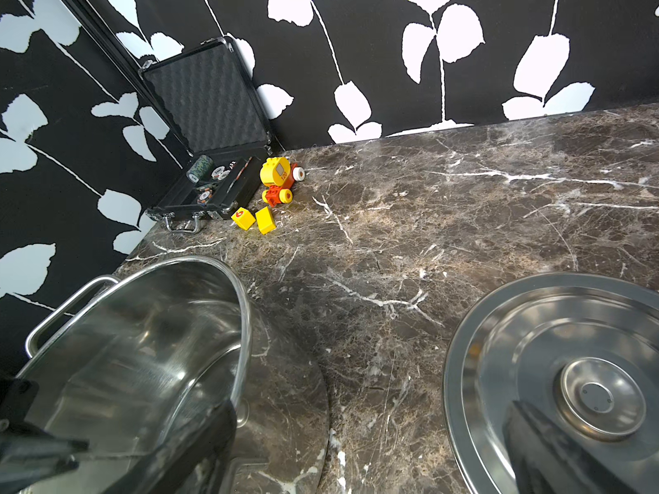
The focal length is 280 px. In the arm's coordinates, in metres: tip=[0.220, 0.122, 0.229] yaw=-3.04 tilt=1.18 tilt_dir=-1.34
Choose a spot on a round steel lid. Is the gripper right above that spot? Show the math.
Round steel lid: at (639, 378)
Going straight down, the gripper lands at: (439, 469)
Gap right in the picture ≈ 0.180 m
Gap up in the picture ≈ 0.055 m
Picture right, in the arm's axes = (cos(yaw), sin(yaw)) = (cos(-3.04), sin(-3.04)) = (-0.995, -0.101)
Picture up, in the arm's axes = (-sin(yaw), cos(yaw)) = (0.101, -0.995)
Move = gap right × picture right + gap up × picture up = 0.180 × (-0.995, -0.101) + 0.055 × (0.101, -0.995) = (-0.174, -0.073) m
Goal = tip + move = (0.220, 0.122) + (-0.174, -0.073) = (0.046, 0.049) m
Length of the move = √((-0.174)² + (-0.073)²) = 0.189 m
Lined up (within 0.02 m)? 0.189 ≥ 0.02, so no
